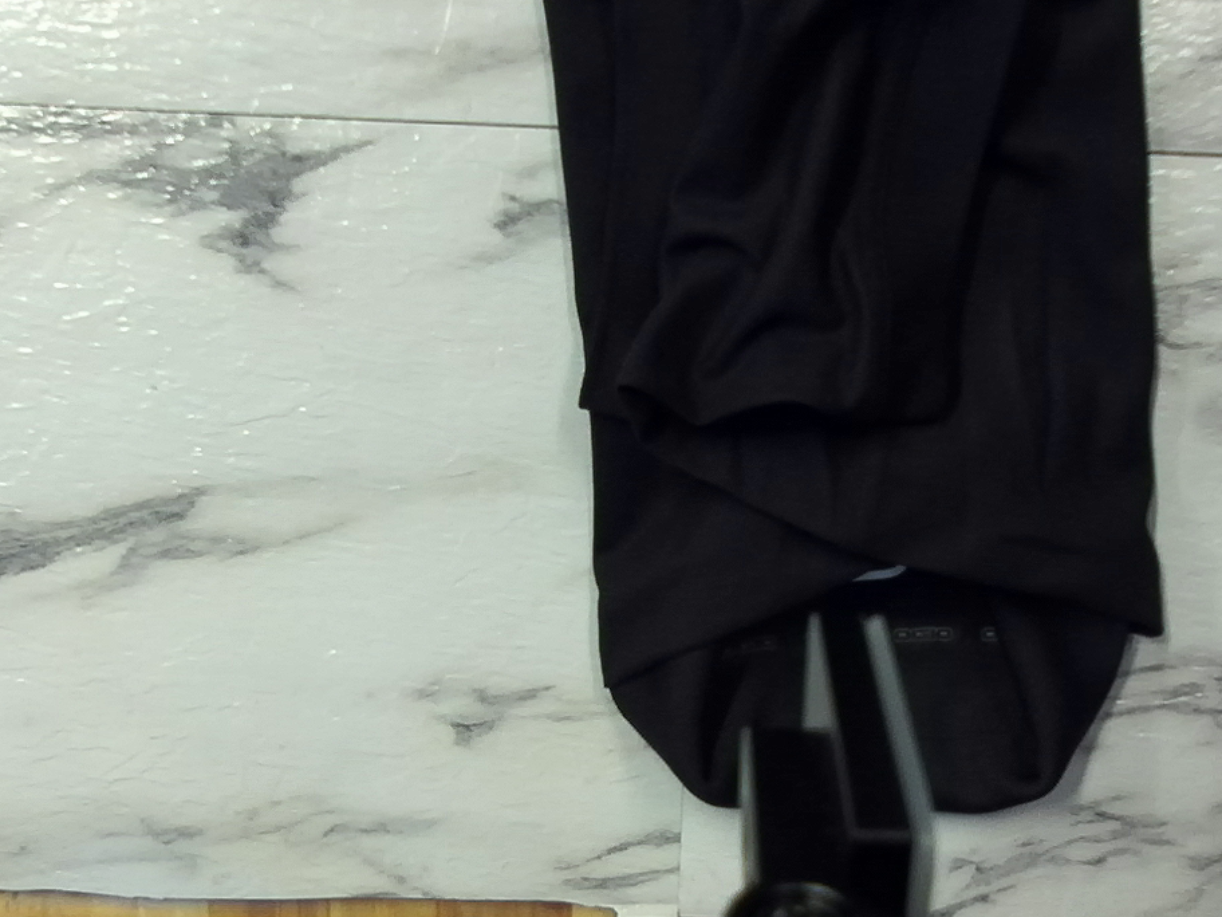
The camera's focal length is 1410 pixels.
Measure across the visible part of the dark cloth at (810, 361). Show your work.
Physical size ≈ 18.6 cm
Edges: (586, 371), (1152, 347)
Apparent size = √((1152 - 586)² + (371 - 347)²) = 567 px
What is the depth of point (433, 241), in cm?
46.1
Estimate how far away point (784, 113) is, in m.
0.420
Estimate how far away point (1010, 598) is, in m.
0.475
